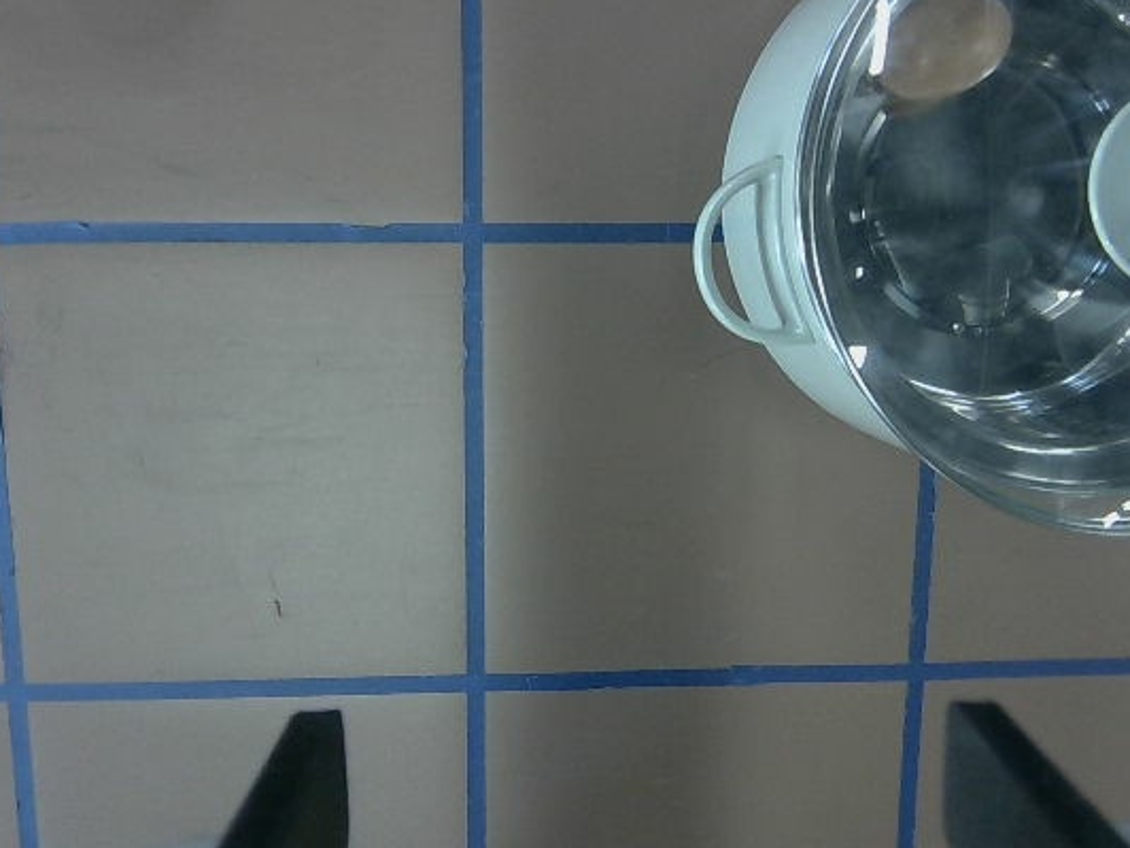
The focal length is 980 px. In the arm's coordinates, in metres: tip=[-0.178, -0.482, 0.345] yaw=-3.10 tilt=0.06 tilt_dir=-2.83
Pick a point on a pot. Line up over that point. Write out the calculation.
Pot: at (971, 207)
Where the gripper would land: (552, 421)
Error right in the image ~ 0.197 m
Error up in the image ~ 0.101 m
Image right, in the arm's axes = (cos(yaw), sin(yaw)) = (cos(-3.10), sin(-3.10)) = (-0.999, -0.042)
Image up, in the arm's axes = (-sin(yaw), cos(yaw)) = (0.042, -0.999)
Move = error right * image right + error up * image up = 0.197 * (-0.999, -0.042) + 0.101 * (0.042, -0.999) = (-0.193, -0.109) m
Goal = tip + move = (-0.178, -0.482) + (-0.193, -0.109) = (-0.371, -0.591) m
Length of the move = sqrt((-0.193)**2 + (-0.109)**2) = 0.222 m
Already lined up (within 0.02 m)? 0.222 >= 0.02, so no
